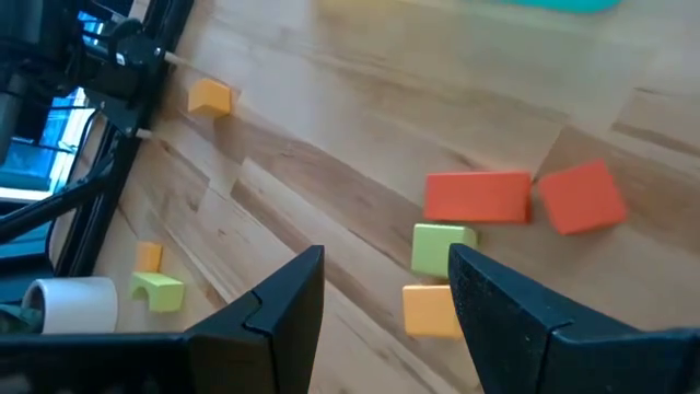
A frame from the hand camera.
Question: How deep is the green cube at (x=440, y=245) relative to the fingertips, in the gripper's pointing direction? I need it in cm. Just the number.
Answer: 8.9

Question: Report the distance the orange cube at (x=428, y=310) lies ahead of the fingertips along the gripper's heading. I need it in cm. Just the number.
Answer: 7.5

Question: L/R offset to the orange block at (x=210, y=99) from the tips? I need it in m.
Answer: left by 0.164

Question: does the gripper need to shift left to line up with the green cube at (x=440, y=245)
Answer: No.

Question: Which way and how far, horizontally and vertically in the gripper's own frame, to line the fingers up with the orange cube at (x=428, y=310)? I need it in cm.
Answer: right by 3.2, down by 7.9

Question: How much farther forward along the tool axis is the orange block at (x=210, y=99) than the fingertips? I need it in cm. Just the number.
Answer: 28.7

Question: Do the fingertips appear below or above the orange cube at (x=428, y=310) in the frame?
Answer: Above.

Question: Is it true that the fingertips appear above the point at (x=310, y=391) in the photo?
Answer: Yes.

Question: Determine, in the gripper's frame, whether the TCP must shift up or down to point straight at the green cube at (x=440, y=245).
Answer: down

